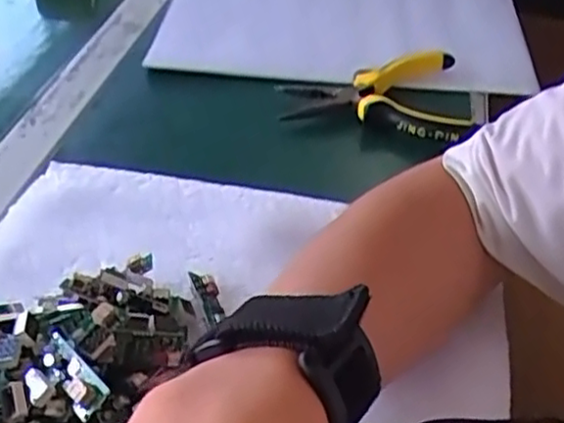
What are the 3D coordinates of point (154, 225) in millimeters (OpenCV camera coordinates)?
(-73, 8, 408)

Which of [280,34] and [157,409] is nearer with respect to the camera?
[157,409]

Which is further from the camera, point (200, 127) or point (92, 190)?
point (200, 127)

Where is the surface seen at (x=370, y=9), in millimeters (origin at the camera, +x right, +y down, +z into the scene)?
(92, -209, 737)

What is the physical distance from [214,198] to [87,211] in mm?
73

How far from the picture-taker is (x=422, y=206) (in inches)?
12.08

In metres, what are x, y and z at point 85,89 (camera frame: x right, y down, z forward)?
(-0.151, -0.094, 0.553)

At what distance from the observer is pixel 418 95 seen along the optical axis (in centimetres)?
55.9

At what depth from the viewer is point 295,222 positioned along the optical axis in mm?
411

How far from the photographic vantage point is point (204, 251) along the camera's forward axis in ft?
1.277

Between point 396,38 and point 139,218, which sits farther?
point 396,38

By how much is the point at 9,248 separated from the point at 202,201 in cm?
10.9

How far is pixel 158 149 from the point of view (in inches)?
20.43

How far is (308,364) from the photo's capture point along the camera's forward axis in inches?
8.01

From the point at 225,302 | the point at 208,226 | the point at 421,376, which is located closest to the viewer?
the point at 421,376

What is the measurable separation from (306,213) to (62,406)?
0.191 metres

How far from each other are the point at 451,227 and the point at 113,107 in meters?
0.328

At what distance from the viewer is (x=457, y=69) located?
573 mm

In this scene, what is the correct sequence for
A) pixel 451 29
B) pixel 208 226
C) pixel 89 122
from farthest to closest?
pixel 451 29, pixel 89 122, pixel 208 226

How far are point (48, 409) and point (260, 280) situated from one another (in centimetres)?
14.0

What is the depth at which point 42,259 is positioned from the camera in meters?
0.381

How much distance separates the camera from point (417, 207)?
1.005 feet
